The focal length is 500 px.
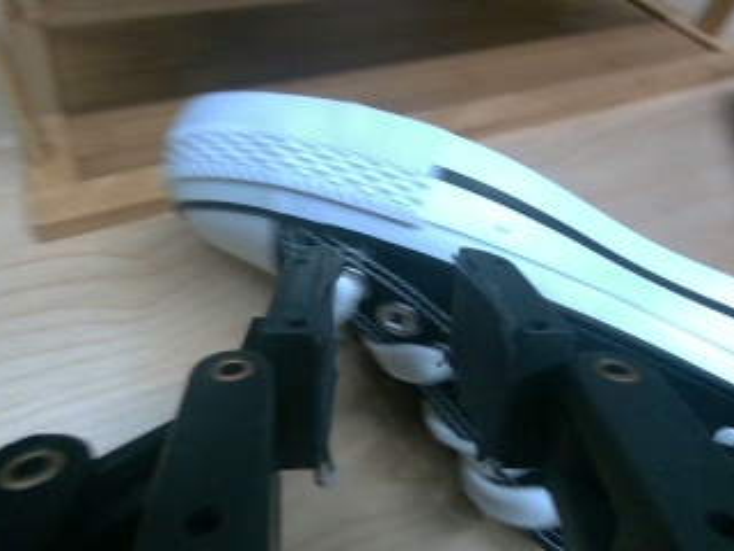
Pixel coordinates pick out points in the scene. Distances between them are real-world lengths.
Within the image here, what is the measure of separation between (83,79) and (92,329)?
161mm

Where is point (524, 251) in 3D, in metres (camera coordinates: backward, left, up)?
(-0.132, -0.041, 0.006)

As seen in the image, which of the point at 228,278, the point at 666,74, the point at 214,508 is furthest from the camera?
the point at 666,74

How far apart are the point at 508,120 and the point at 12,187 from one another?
0.246 meters

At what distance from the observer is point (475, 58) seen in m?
0.320

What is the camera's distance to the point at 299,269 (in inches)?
3.78

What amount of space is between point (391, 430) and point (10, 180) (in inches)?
7.68

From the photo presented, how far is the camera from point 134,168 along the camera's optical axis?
22.1 centimetres

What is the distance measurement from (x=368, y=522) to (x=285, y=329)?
92 mm

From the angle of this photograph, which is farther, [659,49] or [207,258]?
[659,49]

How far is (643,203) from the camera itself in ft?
0.838

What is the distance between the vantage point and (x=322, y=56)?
0.300 m

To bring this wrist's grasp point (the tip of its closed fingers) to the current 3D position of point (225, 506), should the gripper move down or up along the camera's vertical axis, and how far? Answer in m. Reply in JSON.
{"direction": "down", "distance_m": 0.017}

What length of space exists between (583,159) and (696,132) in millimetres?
92

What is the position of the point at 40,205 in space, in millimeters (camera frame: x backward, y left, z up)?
(-194, 132, 28)

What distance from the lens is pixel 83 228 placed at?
198mm

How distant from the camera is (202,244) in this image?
20.3 centimetres

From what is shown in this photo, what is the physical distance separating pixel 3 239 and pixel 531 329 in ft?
0.674

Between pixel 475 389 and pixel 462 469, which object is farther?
pixel 462 469

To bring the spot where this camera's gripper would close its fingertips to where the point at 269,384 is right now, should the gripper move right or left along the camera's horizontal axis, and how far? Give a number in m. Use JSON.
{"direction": "left", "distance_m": 0.020}

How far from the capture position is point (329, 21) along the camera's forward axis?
329 millimetres

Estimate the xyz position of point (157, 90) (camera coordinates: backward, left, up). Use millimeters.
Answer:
(-260, 112, 99)

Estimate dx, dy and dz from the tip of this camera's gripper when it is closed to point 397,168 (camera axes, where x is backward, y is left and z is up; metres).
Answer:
(-0.032, -0.003, 0.037)

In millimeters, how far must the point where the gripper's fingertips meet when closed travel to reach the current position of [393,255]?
22

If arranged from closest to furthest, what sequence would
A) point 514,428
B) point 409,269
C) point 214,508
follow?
point 214,508
point 514,428
point 409,269

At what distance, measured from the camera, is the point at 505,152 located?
0.863 feet

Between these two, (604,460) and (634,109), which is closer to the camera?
(604,460)
